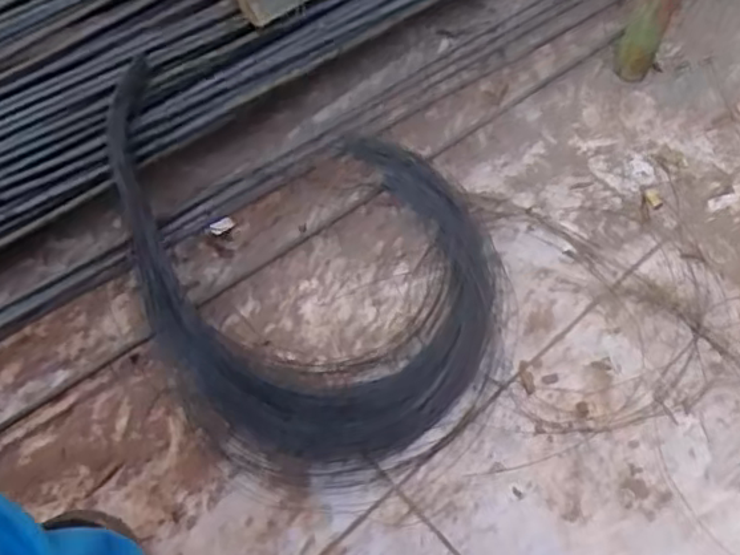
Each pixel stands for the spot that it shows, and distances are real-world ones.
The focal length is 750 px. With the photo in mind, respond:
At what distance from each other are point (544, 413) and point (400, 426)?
0.138 metres

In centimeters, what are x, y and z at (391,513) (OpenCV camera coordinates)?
(1.9, 21.2, 67.5)

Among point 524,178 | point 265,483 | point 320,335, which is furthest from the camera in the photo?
point 524,178

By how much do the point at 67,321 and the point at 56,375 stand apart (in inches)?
2.37

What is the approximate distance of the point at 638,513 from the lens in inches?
26.19

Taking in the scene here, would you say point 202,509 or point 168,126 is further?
point 168,126

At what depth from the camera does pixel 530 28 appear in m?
0.891

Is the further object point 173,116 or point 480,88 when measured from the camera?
point 480,88

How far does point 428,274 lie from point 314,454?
0.227m

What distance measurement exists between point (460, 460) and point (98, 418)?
358mm

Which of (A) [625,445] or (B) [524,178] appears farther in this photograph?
(B) [524,178]

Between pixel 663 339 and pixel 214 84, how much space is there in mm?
551

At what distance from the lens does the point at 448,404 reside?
71.7cm

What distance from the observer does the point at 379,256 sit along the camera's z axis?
81.7 cm

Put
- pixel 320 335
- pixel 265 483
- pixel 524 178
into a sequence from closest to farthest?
pixel 265 483 → pixel 320 335 → pixel 524 178

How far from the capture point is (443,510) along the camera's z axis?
676mm

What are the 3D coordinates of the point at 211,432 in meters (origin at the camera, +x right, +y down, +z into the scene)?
(-0.151, 0.148, 0.719)

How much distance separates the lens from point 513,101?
2.961ft

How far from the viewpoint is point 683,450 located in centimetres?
69.1

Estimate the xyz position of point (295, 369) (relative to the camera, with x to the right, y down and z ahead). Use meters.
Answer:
(-0.073, 0.091, 0.738)

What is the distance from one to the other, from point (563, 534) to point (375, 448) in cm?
18.4

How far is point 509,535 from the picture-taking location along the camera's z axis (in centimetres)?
66.4

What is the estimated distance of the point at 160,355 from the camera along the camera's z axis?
77.0cm
